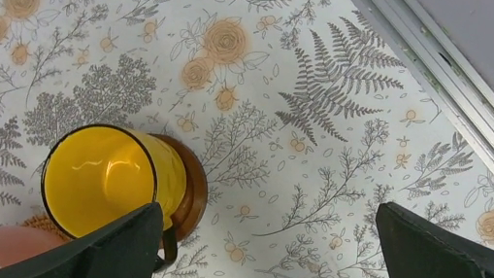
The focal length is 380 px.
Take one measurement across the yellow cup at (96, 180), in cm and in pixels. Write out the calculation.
Real span ≈ 10.7 cm
Edges: (42, 185), (185, 172)
Span in pixels = √((185 − 42)² + (185 − 172)²) = 144 px
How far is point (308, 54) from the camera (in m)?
0.359
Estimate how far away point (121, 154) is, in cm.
34.3
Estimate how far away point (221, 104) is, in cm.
36.4
